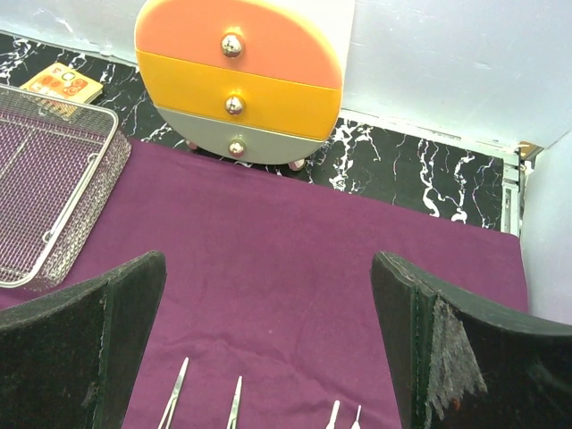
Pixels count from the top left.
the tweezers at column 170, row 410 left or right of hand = Left.
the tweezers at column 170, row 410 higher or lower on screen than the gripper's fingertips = Lower.
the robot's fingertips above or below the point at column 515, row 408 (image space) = Above.
